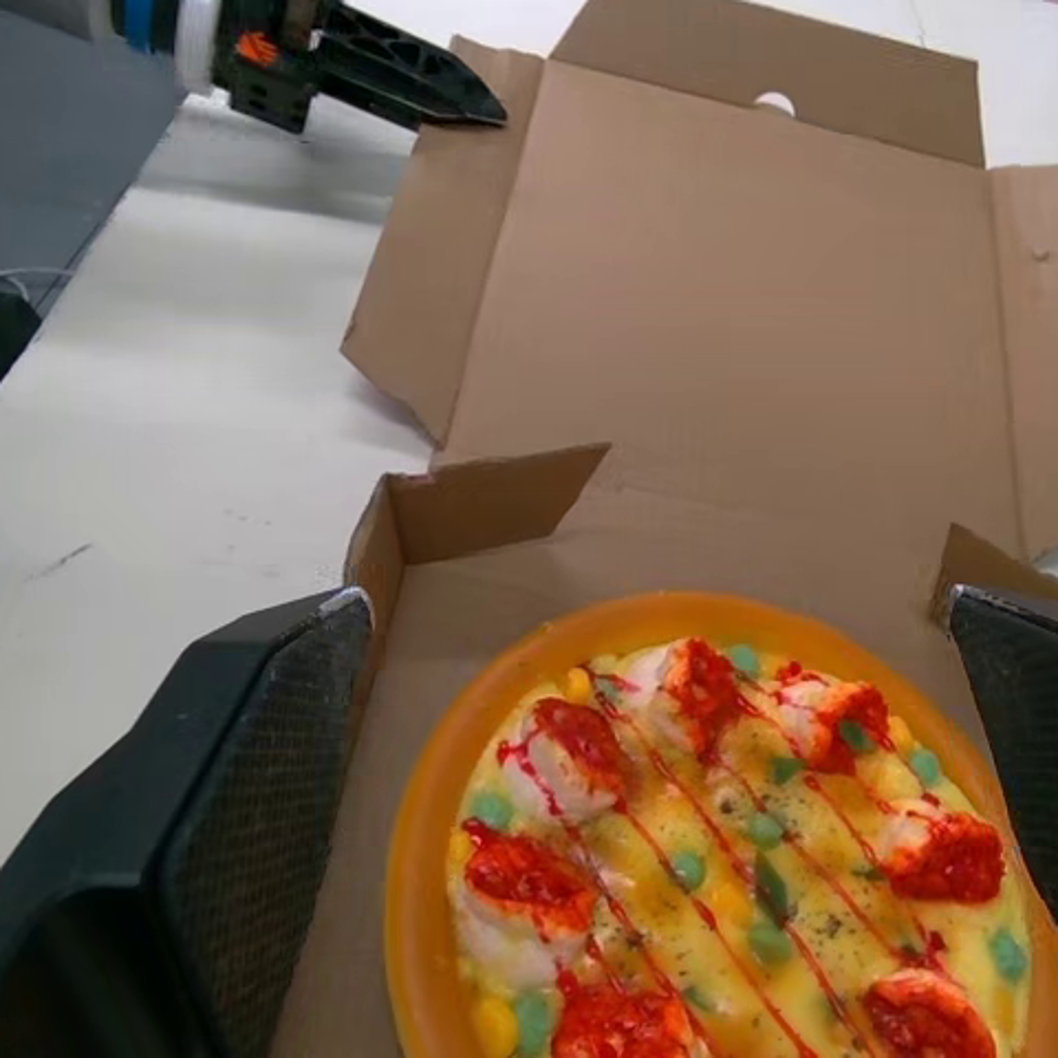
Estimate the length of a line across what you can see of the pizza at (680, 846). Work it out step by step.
Real size ≈ 14.0 cm
Edges: (448, 846), (1003, 846)
Size in pixels = 1003 - 448 = 555 px
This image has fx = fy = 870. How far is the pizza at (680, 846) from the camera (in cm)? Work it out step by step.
Distance from the camera = focal length × real size / size in pixels = 870 × 14.0 / 555 = 21.9 cm
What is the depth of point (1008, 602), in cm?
9.2
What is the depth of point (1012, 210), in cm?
39.8
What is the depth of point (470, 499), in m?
0.25
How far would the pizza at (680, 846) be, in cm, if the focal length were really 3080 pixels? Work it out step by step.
Distance from the camera = focal length × real size / size in pixels = 3080 × 14.0 / 555 = 77.7 cm
